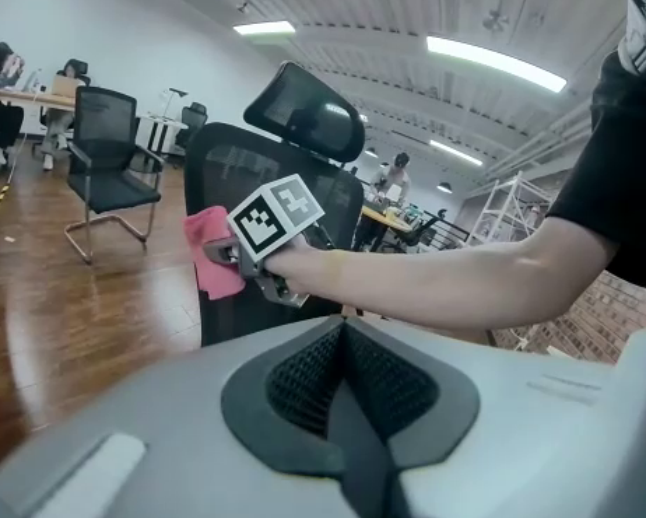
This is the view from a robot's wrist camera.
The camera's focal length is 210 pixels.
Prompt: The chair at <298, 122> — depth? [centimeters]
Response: 42.1 cm

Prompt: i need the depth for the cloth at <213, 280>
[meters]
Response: 0.335 m

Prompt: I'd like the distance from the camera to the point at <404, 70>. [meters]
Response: 2.313 m

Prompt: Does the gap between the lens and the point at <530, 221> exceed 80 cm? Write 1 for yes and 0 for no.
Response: 1

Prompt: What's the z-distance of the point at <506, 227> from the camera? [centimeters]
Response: 221.9 cm

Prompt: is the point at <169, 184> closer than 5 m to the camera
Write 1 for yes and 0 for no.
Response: 1

